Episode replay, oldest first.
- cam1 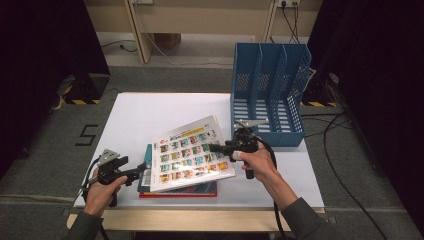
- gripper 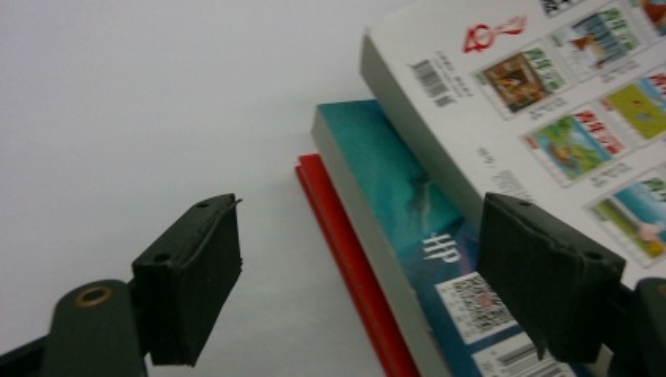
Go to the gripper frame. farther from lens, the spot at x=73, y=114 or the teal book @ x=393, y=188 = spot at x=73, y=114
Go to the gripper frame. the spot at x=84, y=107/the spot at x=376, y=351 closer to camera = spot at x=376, y=351
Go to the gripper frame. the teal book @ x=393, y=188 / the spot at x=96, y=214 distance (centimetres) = 14
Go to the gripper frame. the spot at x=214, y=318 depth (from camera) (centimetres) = 8
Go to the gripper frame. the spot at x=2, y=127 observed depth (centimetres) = 18
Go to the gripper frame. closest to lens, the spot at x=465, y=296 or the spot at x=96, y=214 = spot at x=465, y=296
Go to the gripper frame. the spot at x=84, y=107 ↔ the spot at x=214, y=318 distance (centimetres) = 18
